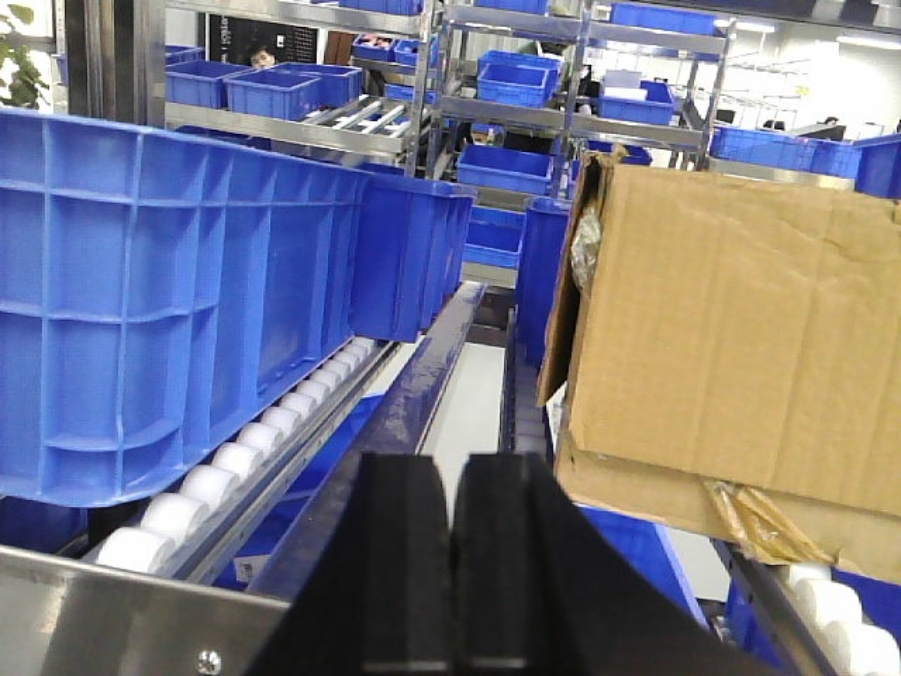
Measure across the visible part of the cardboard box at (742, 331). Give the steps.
True size ≈ 18.8 cm
Edge pixels: (710, 536), (767, 182)
Size in the image = √((767 - 710)² + (536 - 182)²) = 359 px
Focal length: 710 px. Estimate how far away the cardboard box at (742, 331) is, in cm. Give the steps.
Depth = focal length · true size / size in the image = 710 · 18.8 / 359 = 37.2 cm
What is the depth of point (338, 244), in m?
0.60
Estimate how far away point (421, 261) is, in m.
0.70
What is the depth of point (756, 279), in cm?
36.0
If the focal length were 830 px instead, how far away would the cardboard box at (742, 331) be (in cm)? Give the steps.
Depth = focal length · true size / size in the image = 830 · 18.8 / 359 = 43.5 cm
